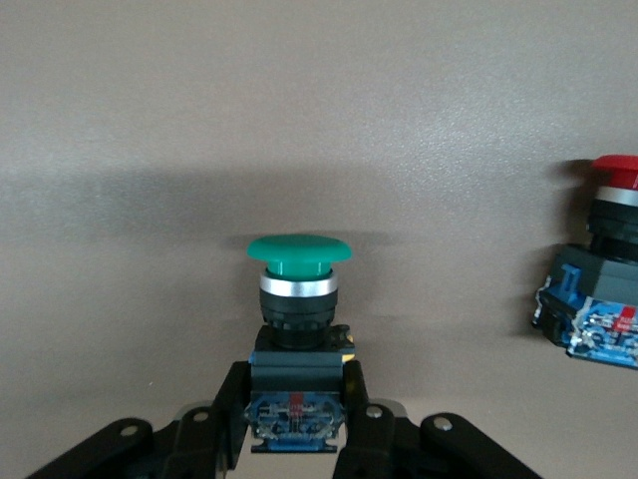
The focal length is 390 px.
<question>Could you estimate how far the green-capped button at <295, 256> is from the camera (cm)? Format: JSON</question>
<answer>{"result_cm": 12.7}</answer>
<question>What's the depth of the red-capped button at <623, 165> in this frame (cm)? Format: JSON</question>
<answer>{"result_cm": 13.6}</answer>
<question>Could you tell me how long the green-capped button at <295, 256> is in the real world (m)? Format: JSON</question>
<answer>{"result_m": 0.033}</answer>
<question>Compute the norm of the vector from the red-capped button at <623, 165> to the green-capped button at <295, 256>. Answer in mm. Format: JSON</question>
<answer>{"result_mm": 120}</answer>
